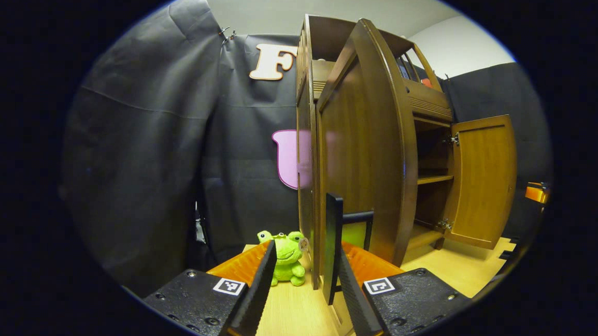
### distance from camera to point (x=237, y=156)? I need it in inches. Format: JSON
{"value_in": 26.4}

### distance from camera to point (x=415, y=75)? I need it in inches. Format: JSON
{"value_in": 20.3}

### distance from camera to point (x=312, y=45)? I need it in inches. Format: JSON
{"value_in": 23.4}

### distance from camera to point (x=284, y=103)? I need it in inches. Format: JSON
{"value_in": 28.5}

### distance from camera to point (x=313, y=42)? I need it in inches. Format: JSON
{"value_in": 22.4}

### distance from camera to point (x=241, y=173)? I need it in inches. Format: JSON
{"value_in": 26.7}

